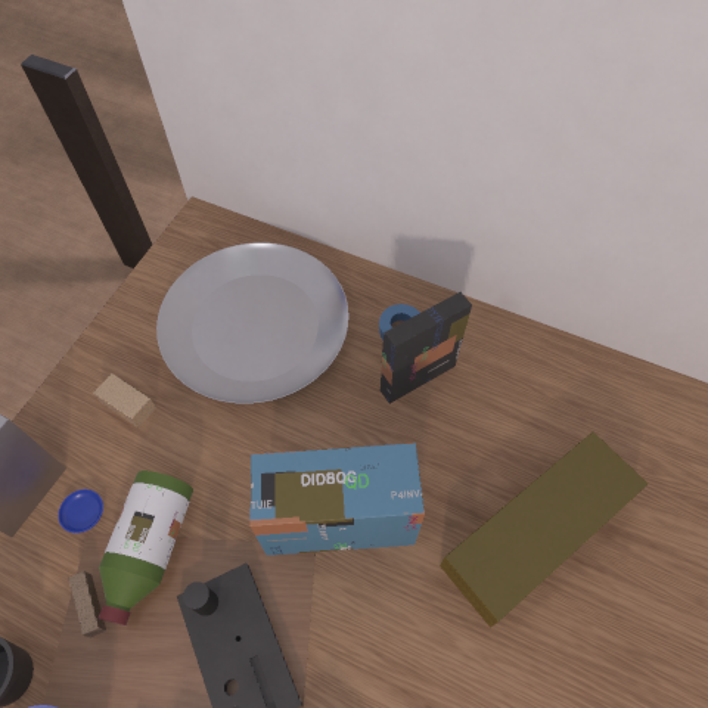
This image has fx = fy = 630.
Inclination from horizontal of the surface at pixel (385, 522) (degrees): 89
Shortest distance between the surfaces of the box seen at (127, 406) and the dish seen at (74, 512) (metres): 0.09
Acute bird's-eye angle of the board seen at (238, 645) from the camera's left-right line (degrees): 64
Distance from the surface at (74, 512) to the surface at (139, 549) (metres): 0.14
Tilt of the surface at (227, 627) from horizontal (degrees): 0
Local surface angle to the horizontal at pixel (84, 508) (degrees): 0
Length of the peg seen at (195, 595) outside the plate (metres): 0.05
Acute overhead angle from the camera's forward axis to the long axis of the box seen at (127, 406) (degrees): 56
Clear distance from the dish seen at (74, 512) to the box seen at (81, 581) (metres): 0.05
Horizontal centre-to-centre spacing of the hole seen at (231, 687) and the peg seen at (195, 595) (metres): 0.09
